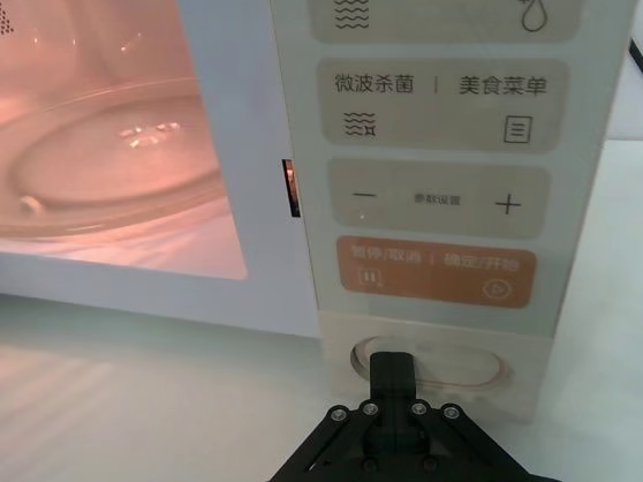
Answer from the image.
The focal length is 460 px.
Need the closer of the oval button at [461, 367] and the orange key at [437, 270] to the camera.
The orange key

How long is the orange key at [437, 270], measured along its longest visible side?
6 centimeters

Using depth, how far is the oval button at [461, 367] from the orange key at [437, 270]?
5 centimeters

